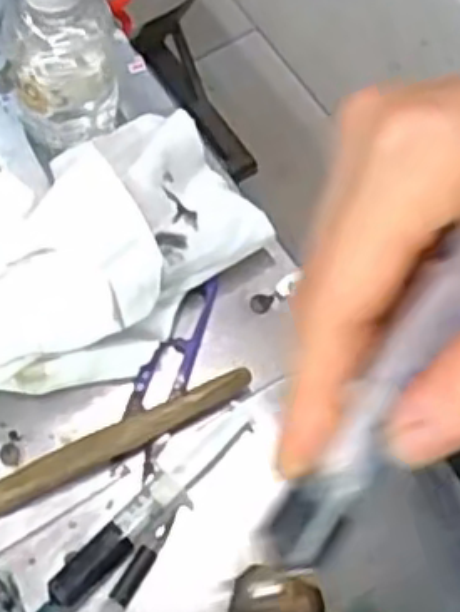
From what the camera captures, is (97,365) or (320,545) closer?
(320,545)

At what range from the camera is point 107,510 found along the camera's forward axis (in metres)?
0.51

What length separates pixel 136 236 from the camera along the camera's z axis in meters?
0.51

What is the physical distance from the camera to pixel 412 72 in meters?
1.58

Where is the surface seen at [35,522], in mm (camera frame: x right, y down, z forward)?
(-98, 109, 503)

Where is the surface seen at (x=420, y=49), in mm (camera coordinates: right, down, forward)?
(307, -415, 1608)

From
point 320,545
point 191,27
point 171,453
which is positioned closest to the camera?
point 320,545

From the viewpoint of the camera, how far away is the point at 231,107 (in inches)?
61.53

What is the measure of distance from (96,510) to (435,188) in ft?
1.11

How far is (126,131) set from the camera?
1.897 ft

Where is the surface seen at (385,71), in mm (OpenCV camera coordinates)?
(249, -378, 1597)

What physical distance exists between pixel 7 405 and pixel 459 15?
1.33 meters

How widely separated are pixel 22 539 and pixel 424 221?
345mm

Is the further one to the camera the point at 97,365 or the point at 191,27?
the point at 191,27

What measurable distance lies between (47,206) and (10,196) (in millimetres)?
23

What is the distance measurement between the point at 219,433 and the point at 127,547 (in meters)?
0.07

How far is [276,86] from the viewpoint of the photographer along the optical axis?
1.60 metres

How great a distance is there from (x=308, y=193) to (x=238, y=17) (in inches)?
12.03

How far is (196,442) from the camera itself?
1.675ft

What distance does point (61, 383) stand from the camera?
0.52 metres

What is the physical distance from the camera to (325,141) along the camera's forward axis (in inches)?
62.89

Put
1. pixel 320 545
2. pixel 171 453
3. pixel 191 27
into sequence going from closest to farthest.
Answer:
pixel 320 545, pixel 171 453, pixel 191 27
